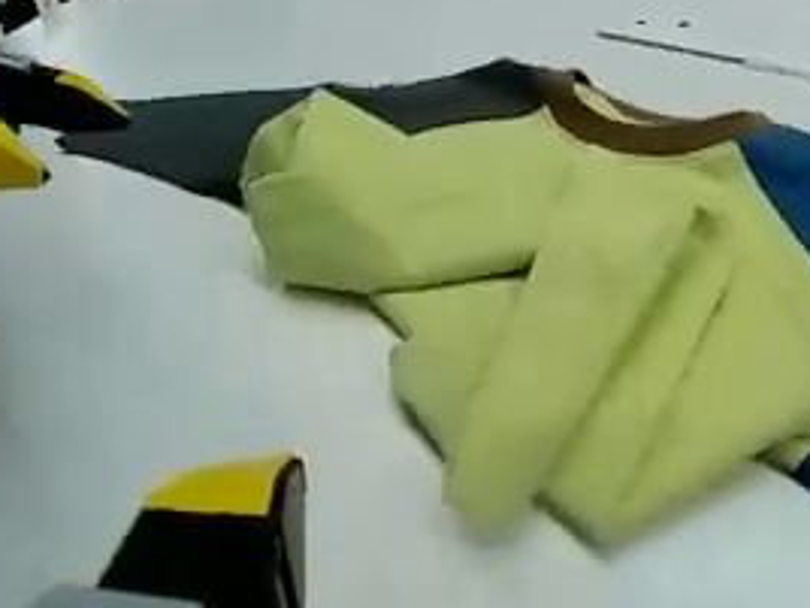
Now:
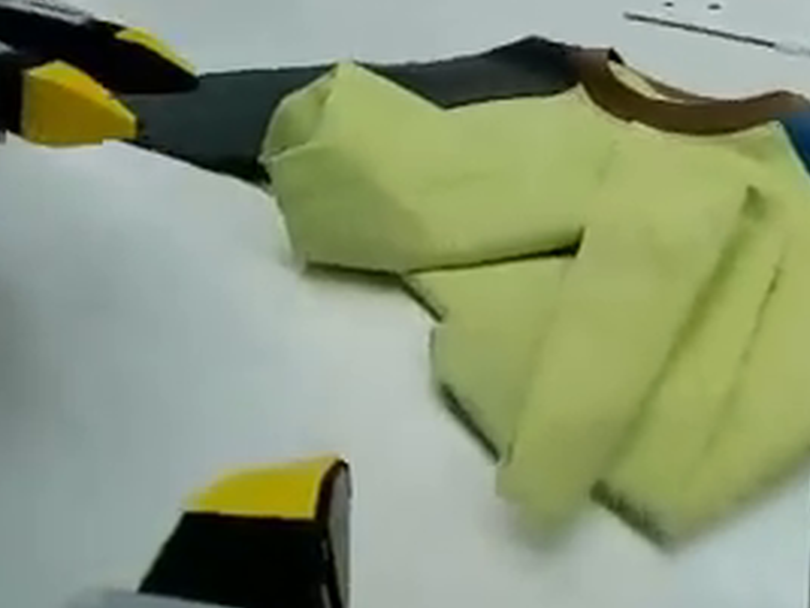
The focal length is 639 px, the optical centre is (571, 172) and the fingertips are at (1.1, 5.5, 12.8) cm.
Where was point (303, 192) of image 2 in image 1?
[277, 220]
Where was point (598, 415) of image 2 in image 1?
[539, 428]
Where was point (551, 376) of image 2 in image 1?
[497, 392]
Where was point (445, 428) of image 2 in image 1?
[404, 440]
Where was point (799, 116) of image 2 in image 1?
[758, 135]
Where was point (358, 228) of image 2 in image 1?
[329, 252]
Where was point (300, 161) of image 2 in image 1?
[275, 189]
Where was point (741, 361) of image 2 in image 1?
[681, 378]
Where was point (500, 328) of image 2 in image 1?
[456, 346]
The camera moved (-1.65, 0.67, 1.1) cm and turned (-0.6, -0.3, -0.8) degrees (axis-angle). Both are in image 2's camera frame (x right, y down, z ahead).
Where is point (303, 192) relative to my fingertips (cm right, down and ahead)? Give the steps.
Match in image 1: (277, 220)
Lens distortion: too large to triangulate
Estimated depth ≈ 24.3 cm
Right of the camera ≈ -10.9 cm
Down from the camera ≈ 0.8 cm
From the fingertips = (right, down, depth) - fingertips = (-10.9, 0.8, 24.3) - (1.1, 5.5, 12.8) = (-12.0, -4.7, 11.5) cm
Between the fingers? no
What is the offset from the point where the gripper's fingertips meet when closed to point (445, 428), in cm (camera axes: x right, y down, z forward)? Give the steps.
Match in image 1: (404, 440)
Lens distortion: too large to triangulate
Estimated depth ≈ 17.9 cm
Right of the camera ≈ -3.8 cm
Down from the camera ≈ 7.7 cm
From the fingertips = (right, down, depth) - fingertips = (-3.8, 7.7, 17.9) - (1.1, 5.5, 12.8) = (-4.9, 2.2, 5.1) cm
Between the fingers? no
